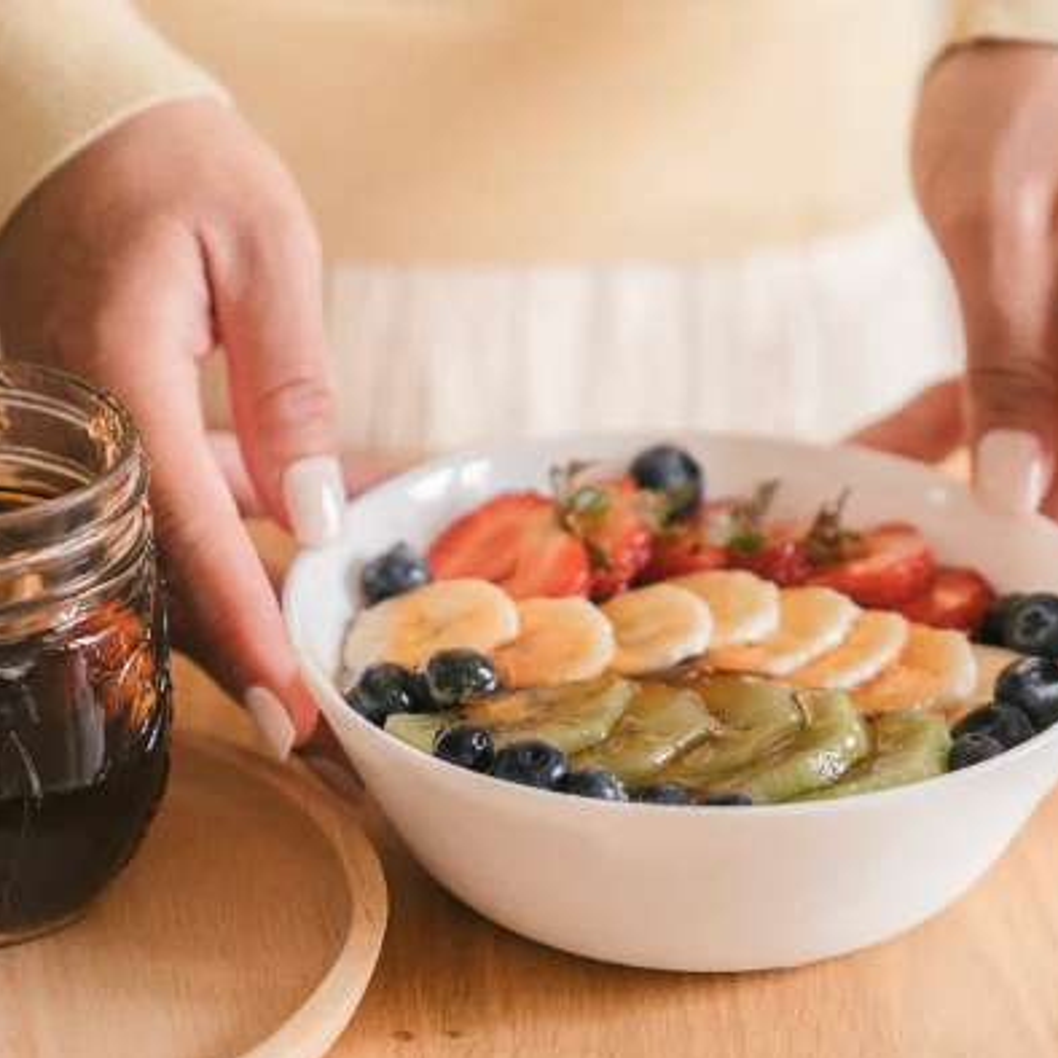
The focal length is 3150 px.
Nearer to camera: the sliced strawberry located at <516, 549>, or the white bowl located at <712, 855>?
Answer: the white bowl
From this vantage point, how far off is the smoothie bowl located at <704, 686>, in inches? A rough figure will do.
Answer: 24 in
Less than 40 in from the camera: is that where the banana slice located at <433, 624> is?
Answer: yes
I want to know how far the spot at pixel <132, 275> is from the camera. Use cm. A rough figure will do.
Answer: 64 cm
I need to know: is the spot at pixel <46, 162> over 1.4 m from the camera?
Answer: no
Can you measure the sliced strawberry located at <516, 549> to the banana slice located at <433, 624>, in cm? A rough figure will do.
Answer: 4 cm
